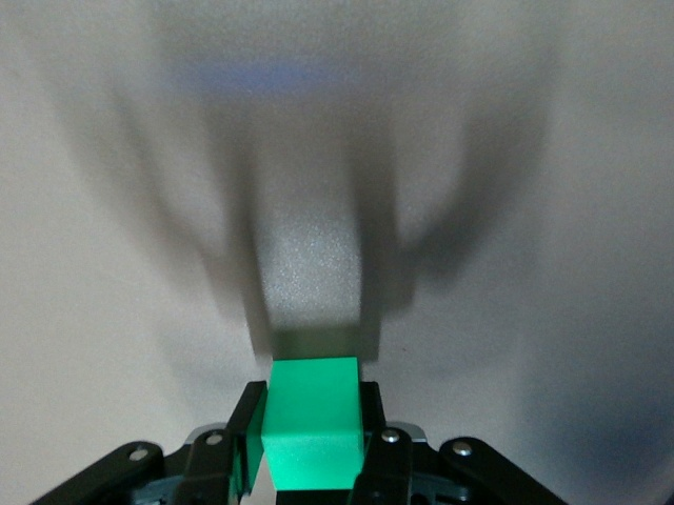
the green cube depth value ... 6 in
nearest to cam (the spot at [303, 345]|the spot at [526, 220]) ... the spot at [526, 220]
